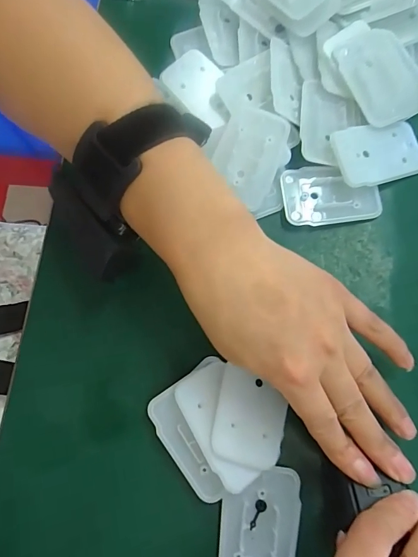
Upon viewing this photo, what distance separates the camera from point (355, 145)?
0.273 m

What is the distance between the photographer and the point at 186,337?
254mm

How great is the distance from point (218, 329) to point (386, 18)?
0.876 feet

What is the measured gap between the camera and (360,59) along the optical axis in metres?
0.277

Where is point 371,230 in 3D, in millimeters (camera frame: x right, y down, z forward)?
(115, -34, 275)

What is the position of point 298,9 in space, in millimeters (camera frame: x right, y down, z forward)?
(67, -199, 288)

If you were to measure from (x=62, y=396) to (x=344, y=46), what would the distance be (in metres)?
0.312

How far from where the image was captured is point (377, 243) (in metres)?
0.272

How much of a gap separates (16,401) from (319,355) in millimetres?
196

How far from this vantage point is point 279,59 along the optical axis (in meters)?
0.288

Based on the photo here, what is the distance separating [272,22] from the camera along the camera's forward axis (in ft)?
0.981

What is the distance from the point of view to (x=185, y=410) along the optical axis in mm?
234

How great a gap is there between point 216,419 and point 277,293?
0.289 ft

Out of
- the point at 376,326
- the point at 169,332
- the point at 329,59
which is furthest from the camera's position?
the point at 329,59

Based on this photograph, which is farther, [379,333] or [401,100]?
[401,100]

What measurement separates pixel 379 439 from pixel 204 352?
112 mm

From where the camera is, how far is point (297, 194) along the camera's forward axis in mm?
280

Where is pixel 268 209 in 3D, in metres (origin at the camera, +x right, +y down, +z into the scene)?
(0.042, -0.049, 0.279)

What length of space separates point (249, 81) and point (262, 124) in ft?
0.129

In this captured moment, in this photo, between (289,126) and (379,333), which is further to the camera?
(289,126)

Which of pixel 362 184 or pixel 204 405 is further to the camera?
pixel 362 184

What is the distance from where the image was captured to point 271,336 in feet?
0.618

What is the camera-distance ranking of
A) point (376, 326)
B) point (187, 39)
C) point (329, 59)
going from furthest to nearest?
point (187, 39) → point (329, 59) → point (376, 326)
